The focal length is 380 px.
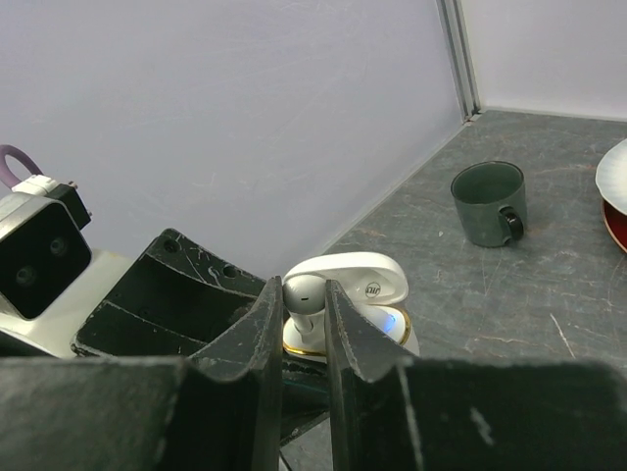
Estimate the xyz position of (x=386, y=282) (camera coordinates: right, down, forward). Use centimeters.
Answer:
(2.9, 1.8, 14.7)

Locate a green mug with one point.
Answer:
(488, 202)

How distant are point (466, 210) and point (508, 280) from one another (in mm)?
104

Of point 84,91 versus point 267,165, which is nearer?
point 84,91

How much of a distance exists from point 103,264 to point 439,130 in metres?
0.788

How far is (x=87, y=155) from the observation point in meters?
0.505

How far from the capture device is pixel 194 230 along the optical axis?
2.032ft

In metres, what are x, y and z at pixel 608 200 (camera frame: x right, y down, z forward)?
(0.356, -0.043, 0.453)

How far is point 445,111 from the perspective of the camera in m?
0.826

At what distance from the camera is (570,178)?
22.09 inches

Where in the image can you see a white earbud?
(304,290)

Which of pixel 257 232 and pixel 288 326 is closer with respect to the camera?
pixel 288 326

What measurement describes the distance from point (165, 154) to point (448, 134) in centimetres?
60.5

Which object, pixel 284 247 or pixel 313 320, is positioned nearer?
pixel 313 320

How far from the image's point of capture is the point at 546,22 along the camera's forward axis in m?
0.623

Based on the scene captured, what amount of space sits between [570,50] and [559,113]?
104mm

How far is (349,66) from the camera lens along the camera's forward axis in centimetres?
66.6

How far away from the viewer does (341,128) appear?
0.701 m

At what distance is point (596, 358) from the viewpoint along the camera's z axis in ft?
1.251
